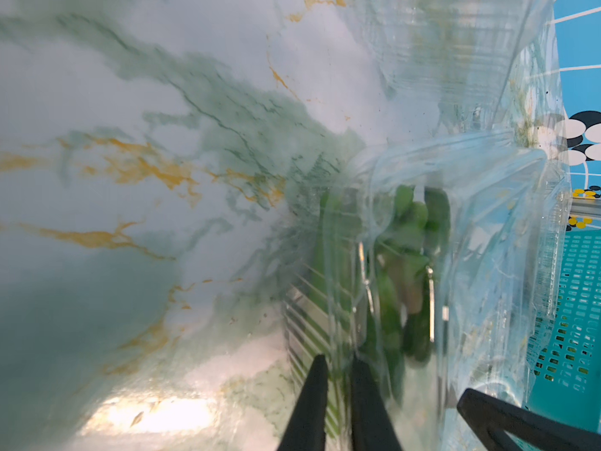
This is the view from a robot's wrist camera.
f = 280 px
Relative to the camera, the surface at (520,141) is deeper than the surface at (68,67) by 230 millimeters.
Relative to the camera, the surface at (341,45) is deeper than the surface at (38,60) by 53 millimeters.
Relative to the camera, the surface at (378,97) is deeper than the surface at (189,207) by 48 millimeters.
